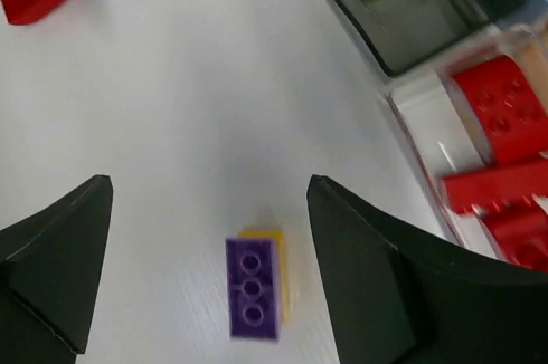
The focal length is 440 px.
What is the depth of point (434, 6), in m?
0.298
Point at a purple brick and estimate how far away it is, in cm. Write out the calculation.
Pixel: (252, 259)
Edges: (252, 239), (256, 337)
Size in the image = sqrt((256 - 252)^2 + (337 - 239)^2) = 98 px
Actual size: about 6.1 cm
Distance = focal length * actual size / size in the image = 440 * 6.1 / 98 = 27.4 cm
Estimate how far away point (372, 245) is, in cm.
9.1
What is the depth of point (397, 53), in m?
0.303
